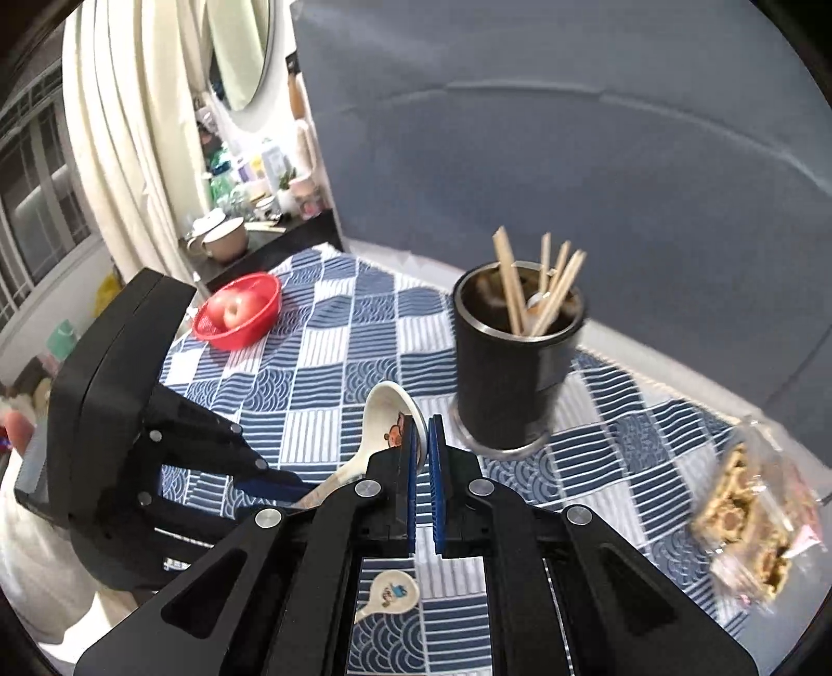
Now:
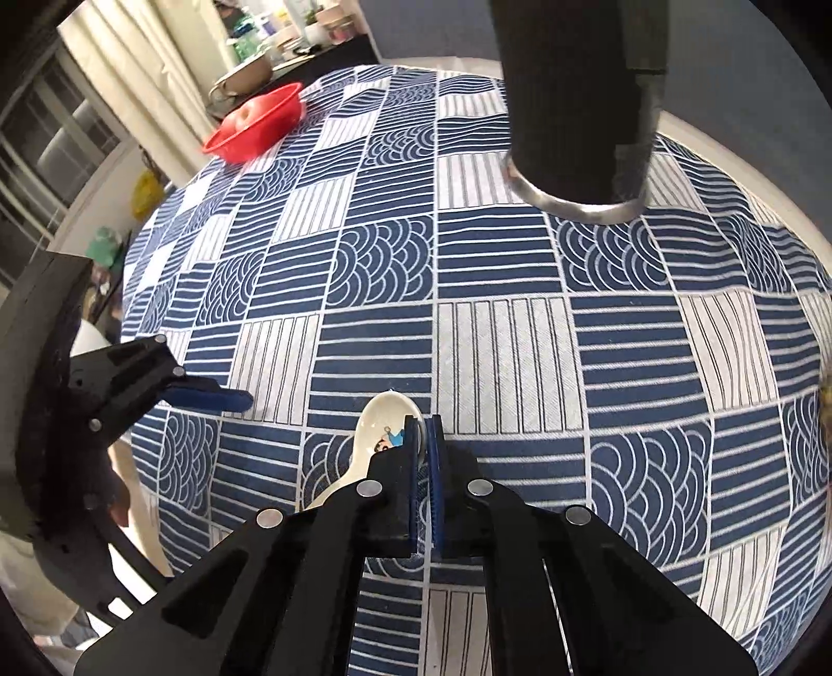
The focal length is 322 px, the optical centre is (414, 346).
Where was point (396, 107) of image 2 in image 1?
[363, 326]
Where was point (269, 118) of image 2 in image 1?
[256, 321]
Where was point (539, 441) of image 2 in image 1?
[480, 598]
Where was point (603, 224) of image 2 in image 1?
[519, 459]
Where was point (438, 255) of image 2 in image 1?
hidden
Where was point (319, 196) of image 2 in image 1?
[313, 426]
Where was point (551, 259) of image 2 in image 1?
hidden
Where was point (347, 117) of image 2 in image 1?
[322, 329]
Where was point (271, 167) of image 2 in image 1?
[261, 374]
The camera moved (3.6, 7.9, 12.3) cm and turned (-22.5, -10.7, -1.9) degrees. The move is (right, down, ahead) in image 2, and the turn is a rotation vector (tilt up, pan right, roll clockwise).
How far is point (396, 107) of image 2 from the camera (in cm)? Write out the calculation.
In image 1: (363, 326)
Lens distortion: too large to triangulate
Depth ~ 30.9 cm
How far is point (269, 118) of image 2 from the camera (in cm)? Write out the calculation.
In image 1: (256, 321)
Lens distortion: too large to triangulate
Depth ~ 30.8 cm
